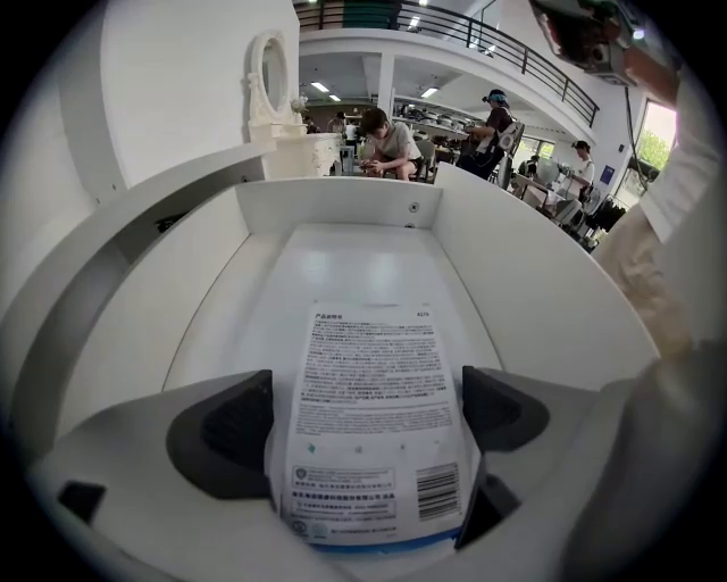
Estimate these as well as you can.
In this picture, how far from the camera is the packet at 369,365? 9.8 cm
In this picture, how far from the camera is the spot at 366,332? 11.4 cm
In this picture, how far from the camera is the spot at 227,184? 19.3 cm
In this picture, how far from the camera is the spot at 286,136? 65.7 cm
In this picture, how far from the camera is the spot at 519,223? 9.5 cm
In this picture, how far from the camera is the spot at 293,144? 68.1 cm
